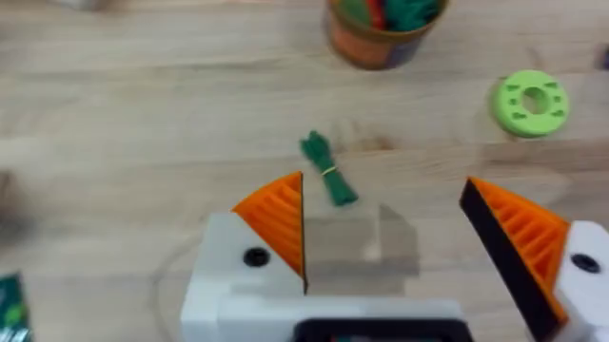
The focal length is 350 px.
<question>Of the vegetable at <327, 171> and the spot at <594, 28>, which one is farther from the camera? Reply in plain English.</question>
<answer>The more distant is the spot at <594, 28>.</answer>
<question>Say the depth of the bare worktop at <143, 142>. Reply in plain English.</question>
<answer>Looks like 448 millimeters.</answer>
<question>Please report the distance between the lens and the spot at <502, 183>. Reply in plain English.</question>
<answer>Roughly 442 millimeters from the viewpoint.</answer>
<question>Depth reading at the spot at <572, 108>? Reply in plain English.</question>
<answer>463 millimeters or so.</answer>
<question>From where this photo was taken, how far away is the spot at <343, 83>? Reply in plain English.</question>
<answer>The depth is 467 millimeters.</answer>
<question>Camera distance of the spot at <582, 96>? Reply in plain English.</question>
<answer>467 millimeters, roughly.</answer>
